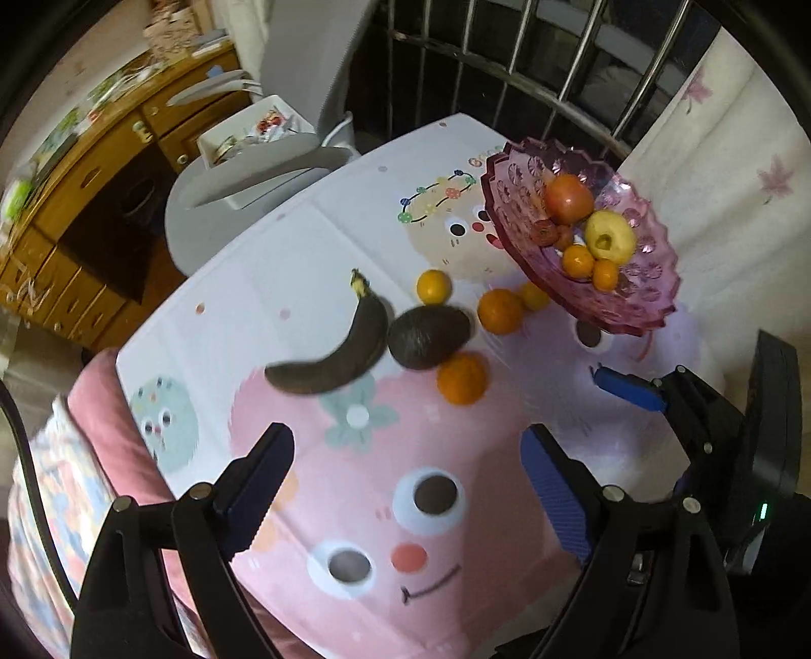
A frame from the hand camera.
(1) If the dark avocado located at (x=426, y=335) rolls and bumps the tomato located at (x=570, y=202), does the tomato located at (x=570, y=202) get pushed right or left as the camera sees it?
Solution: right
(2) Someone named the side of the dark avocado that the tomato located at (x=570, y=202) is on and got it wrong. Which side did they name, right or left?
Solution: left
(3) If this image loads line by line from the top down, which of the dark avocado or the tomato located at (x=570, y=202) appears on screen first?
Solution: the tomato
